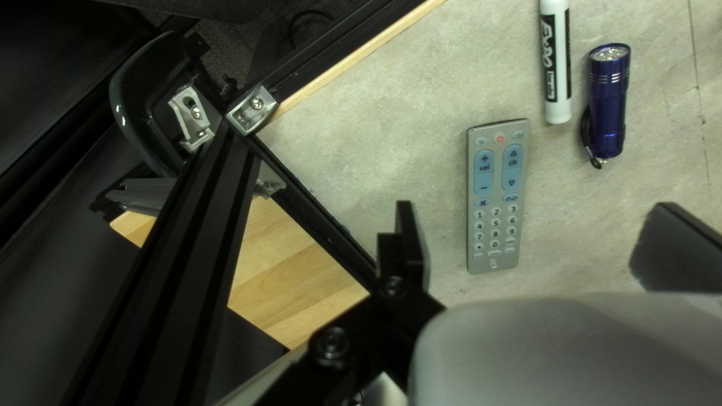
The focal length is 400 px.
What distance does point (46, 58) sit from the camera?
718mm

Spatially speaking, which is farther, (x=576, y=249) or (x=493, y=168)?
(x=576, y=249)

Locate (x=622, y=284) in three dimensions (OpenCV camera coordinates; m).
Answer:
(0.300, 0.094, 0.462)

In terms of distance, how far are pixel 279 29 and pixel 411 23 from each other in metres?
0.91

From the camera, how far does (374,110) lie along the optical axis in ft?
1.00

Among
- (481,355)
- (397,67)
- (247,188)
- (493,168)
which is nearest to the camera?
(481,355)

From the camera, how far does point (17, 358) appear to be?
0.48 m

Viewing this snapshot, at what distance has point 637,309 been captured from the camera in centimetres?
7.8

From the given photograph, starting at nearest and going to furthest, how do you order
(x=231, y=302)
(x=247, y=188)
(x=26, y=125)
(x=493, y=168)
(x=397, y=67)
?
1. (x=247, y=188)
2. (x=397, y=67)
3. (x=493, y=168)
4. (x=231, y=302)
5. (x=26, y=125)

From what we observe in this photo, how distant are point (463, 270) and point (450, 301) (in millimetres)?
50

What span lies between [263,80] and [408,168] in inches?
5.29

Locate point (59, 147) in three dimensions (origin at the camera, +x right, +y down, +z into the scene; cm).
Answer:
(-49.4, -9.1, 65.9)

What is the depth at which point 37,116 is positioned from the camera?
2.157 ft

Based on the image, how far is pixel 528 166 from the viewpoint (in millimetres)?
350

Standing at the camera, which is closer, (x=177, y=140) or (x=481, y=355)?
(x=481, y=355)

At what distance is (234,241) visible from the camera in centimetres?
21.8

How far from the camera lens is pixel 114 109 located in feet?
0.87

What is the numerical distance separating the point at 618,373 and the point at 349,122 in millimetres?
263

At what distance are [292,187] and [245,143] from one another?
53 millimetres

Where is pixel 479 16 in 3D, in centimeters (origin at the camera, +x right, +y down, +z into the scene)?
(8.0, -12.6, 27.1)

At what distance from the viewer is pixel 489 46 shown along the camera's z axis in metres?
0.28

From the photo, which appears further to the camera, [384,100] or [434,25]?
[384,100]

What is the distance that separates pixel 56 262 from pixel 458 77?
59.0 centimetres
